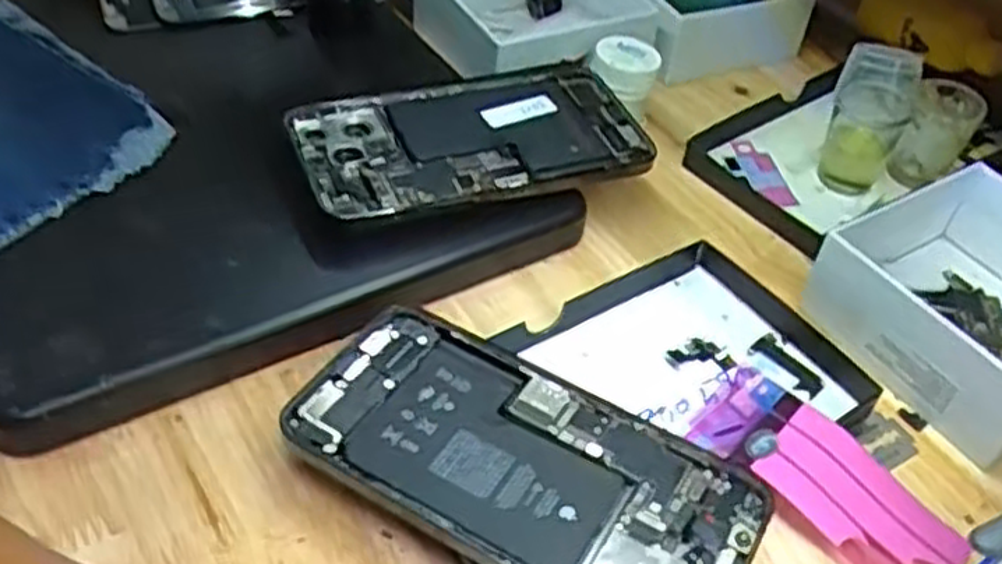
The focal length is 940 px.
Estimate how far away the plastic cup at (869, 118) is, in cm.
45.0
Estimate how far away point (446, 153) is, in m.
0.428
